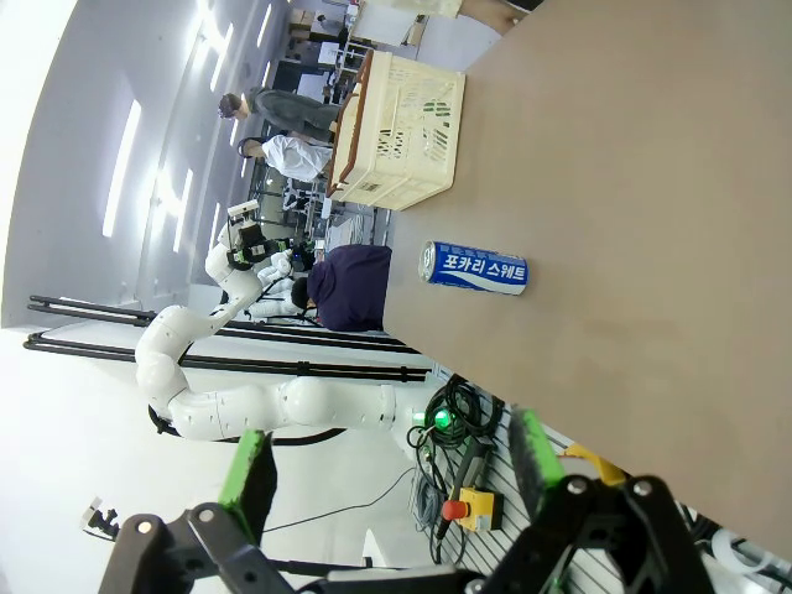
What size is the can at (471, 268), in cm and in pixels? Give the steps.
True size ≈ 13.7 cm
Edges: (421, 260), (528, 277)
Size in pixels = √((528 - 421)² + (277 - 260)²) = 108 px
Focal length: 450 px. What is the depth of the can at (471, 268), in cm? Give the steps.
Depth = focal length × true size / size in pixels = 450 × 13.7 / 108 = 57.1 cm
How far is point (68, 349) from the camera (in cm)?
142.3
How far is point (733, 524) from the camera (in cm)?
22.0
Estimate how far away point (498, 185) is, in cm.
66.0
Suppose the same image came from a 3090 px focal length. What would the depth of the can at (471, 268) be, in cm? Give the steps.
Depth = focal length × true size / size in pixels = 3090 × 13.7 / 108 = 392.0 cm
